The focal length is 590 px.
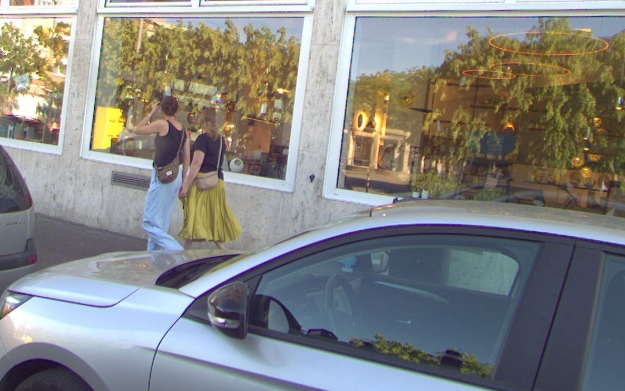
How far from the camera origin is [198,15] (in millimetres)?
7147

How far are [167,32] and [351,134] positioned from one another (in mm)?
9536

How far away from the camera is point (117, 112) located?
8.27 meters

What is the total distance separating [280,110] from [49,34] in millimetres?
14216

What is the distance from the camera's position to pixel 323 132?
6520 millimetres

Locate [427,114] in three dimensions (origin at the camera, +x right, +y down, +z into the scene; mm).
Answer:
(2179, -1528, 11813)

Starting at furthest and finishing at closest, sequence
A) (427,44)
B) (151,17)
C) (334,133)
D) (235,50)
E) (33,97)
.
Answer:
(235,50) > (427,44) > (33,97) > (151,17) > (334,133)

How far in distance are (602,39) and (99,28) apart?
6077 millimetres

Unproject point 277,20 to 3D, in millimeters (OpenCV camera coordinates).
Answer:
(-435, -2044, 7059)

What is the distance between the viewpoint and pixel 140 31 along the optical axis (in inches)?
548

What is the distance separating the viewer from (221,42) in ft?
50.5

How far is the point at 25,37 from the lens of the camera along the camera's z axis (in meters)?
10.7

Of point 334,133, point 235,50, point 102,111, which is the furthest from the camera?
point 235,50

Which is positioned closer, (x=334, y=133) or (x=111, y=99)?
(x=334, y=133)

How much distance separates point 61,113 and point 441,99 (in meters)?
14.1

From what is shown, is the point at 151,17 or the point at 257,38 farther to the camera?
the point at 257,38

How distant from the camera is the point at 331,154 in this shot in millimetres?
6523

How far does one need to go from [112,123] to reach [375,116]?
1355cm

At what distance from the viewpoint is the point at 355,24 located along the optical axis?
6.39 m

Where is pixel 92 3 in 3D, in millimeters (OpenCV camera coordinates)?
(-3062, -2577, 7700)

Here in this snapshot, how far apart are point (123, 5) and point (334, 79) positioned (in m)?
3.63

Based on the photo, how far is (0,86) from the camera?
915 centimetres

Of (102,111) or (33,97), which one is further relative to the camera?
(33,97)
